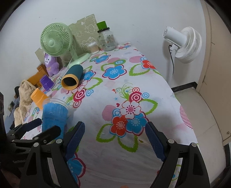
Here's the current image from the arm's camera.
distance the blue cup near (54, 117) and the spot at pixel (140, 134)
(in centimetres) Around 17.3 cm.
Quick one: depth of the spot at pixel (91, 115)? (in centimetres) About 19.1 cm from the camera.
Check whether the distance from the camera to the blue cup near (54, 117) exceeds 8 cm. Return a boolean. True
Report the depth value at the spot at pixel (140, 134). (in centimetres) Depth: 13.3 cm.
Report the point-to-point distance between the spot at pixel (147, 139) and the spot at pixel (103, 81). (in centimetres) 19.9 cm or so.
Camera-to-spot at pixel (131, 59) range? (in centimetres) It's roughly 31.1 cm from the lens.
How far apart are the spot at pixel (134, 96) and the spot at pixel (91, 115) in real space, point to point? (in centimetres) About 10.2 cm, straight-line.
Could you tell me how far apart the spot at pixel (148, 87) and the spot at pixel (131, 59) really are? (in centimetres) I get 17.1 cm.
